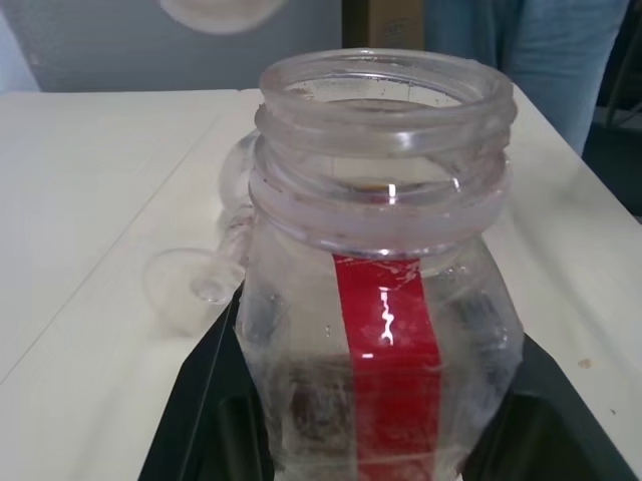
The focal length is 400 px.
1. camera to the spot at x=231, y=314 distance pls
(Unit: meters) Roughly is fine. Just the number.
0.07
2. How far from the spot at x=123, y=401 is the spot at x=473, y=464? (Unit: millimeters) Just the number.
191
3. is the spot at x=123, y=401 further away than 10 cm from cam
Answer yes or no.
yes
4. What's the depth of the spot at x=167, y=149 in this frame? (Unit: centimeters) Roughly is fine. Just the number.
44
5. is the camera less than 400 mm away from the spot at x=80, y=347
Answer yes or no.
yes
